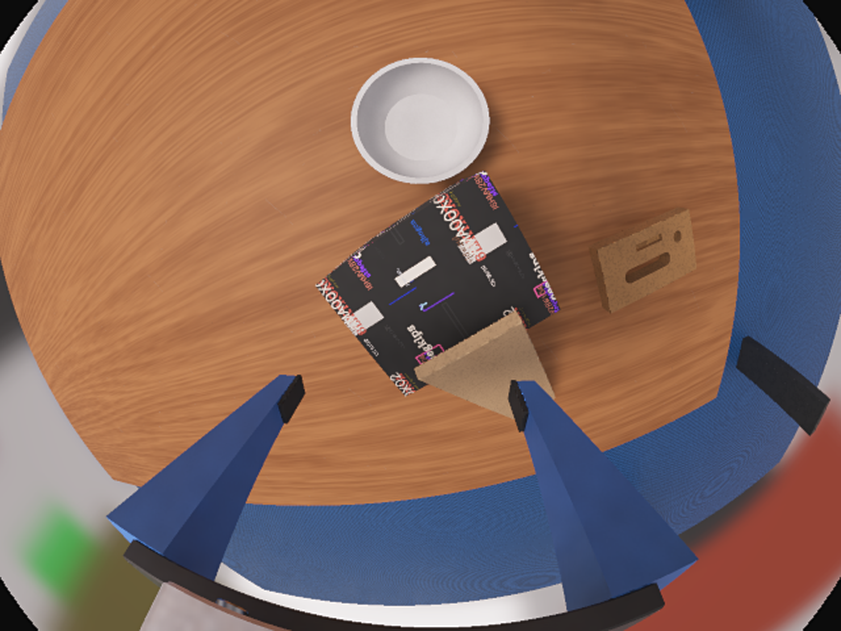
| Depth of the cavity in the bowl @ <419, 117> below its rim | 2.8 cm |
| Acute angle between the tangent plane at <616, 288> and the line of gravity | 90° |
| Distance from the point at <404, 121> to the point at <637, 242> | 20.6 cm |
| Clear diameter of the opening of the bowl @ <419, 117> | 8.0 cm |
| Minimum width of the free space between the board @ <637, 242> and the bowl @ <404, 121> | 11.9 cm |
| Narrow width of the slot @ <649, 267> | 1.3 cm |
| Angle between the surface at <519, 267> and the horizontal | 0° |
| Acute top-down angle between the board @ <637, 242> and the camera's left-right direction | 26° |
